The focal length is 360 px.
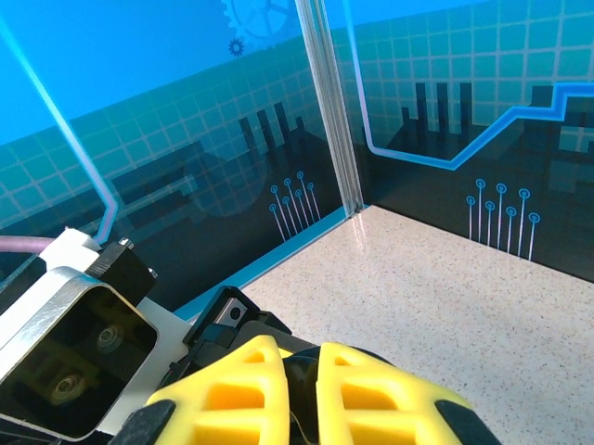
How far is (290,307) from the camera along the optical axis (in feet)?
2.207

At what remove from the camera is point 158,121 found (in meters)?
0.645

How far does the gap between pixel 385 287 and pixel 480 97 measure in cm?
34.6

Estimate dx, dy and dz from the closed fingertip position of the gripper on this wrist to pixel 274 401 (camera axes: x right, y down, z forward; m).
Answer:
(-0.006, -0.004, -0.031)

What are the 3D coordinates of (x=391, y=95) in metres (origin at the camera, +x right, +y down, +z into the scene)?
(0.179, -0.253, 0.696)

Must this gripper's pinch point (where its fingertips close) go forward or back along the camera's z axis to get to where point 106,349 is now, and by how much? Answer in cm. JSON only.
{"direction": "forward", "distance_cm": 2.6}

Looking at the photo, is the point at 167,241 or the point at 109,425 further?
the point at 167,241

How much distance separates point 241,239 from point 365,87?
416mm

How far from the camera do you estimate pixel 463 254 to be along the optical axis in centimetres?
67.0

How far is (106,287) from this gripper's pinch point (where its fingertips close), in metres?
0.068

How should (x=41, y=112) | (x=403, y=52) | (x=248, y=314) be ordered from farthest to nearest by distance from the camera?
(x=403, y=52) → (x=41, y=112) → (x=248, y=314)

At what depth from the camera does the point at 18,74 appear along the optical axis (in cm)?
51.7

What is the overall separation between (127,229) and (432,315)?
1.816 feet

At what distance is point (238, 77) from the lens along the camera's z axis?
0.700 metres

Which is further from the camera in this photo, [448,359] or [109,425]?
[448,359]

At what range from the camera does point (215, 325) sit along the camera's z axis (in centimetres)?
15.9

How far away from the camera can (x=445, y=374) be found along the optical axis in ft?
1.594

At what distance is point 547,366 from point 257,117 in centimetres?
63.8

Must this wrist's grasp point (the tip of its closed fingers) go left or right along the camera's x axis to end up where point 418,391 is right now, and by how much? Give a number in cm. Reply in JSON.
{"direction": "right", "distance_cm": 2.0}

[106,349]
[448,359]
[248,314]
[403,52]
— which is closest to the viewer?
[106,349]

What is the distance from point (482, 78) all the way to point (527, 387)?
1.417ft

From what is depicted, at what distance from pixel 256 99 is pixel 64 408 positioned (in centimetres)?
69.9

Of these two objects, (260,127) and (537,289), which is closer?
(537,289)

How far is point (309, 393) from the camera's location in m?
0.084

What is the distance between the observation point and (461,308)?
570 mm

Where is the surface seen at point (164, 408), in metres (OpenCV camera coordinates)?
(-0.022, 0.031, 0.061)

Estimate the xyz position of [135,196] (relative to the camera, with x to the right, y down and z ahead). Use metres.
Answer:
(-0.298, -0.055, 0.660)
